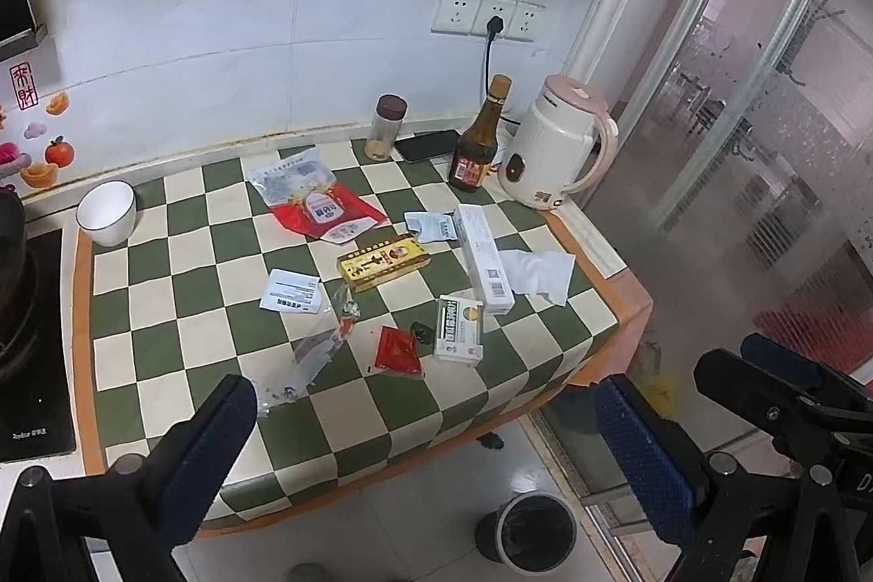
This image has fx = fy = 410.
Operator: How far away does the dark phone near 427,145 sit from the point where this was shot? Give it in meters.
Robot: 0.830
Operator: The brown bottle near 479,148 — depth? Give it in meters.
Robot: 0.709
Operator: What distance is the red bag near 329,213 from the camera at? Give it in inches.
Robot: 25.6
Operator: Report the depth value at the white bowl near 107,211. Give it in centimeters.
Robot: 51.2
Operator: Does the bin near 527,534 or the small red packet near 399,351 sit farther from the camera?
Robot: bin
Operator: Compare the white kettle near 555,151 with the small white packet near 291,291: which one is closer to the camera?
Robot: small white packet
